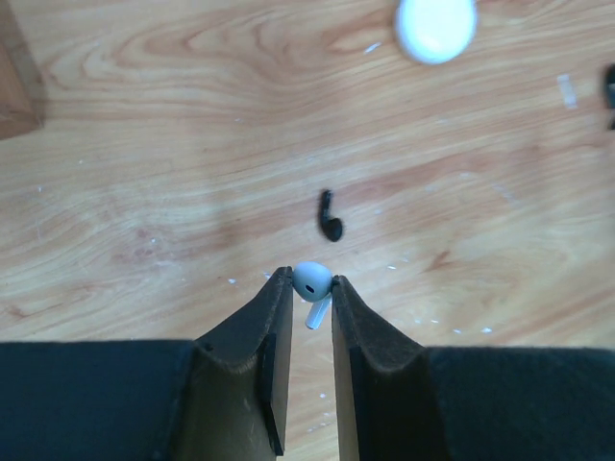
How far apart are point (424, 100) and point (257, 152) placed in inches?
4.58

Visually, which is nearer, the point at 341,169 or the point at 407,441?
the point at 407,441

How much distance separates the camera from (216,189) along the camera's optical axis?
0.728ft

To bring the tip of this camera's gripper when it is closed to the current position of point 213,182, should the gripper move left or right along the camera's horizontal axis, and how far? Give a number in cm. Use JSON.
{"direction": "left", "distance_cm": 5.8}

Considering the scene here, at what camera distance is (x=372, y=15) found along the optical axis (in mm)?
232

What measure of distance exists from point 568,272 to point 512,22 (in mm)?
193

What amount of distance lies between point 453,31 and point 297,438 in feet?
0.93

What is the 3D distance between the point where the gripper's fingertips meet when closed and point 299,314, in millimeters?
102

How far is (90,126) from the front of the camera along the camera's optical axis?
0.660 feet

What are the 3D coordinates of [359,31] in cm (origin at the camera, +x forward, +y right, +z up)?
(23.1, 2.9, 12.6)

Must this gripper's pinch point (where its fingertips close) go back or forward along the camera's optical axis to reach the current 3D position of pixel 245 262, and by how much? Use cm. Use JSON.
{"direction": "forward", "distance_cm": 8.2}

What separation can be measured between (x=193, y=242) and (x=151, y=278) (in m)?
0.03

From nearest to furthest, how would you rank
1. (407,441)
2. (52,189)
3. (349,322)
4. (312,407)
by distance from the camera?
(407,441) < (349,322) < (52,189) < (312,407)

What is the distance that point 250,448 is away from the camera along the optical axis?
0.06 meters

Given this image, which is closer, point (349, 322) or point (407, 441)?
point (407, 441)

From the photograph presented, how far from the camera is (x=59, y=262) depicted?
20.6cm

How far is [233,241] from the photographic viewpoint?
22.8 centimetres

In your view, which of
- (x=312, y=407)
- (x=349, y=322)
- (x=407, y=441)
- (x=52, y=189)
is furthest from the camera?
(x=312, y=407)

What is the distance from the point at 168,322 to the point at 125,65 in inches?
5.79

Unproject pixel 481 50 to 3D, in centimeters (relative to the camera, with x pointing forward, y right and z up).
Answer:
(25.3, 11.5, 12.5)

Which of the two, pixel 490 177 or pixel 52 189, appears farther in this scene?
pixel 490 177

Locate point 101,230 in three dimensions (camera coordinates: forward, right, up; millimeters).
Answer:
(209, -119, 2)

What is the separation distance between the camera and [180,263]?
0.22 metres

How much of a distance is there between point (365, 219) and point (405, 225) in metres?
0.03

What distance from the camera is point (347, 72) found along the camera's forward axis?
232mm

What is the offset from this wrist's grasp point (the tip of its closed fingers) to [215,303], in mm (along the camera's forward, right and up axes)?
(81, -59, -25)

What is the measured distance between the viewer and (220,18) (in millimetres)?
211
